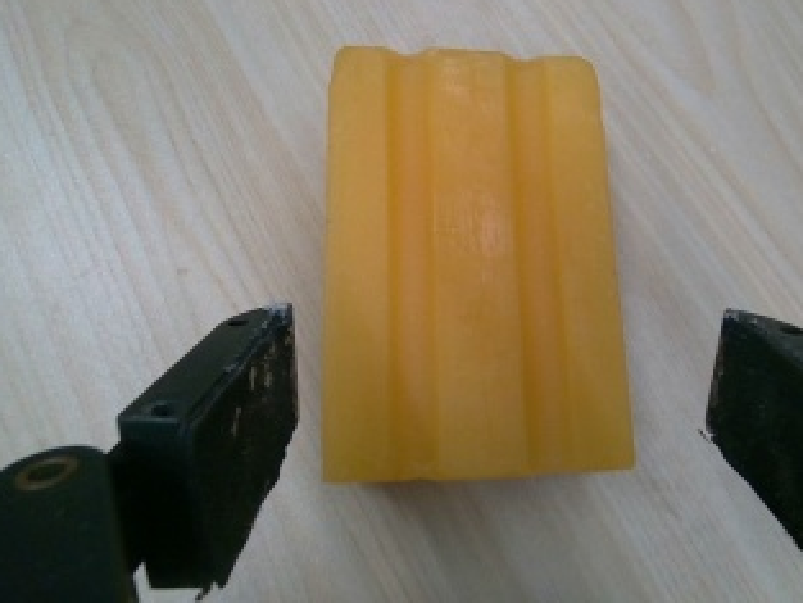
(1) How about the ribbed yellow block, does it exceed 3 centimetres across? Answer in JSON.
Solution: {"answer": true}
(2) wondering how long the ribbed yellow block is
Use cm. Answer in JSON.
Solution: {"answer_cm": 11}
